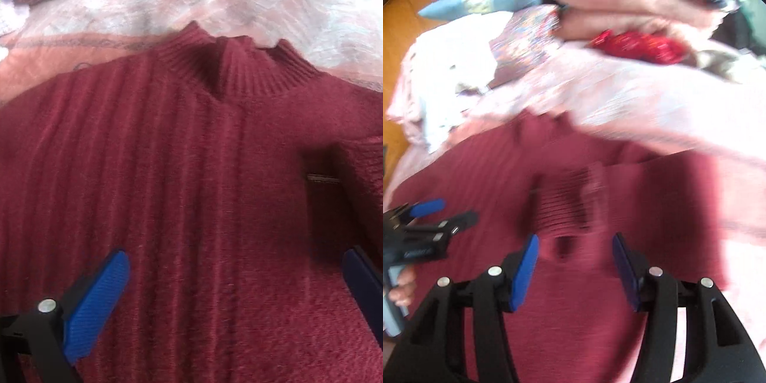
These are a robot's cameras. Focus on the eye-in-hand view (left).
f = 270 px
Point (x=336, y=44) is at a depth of 25 cm.
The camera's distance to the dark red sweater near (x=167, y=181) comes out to 19 cm.
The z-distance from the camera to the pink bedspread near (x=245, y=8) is 28 cm.
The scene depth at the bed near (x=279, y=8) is 28 cm.
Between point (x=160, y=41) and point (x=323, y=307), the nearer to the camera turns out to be point (x=323, y=307).
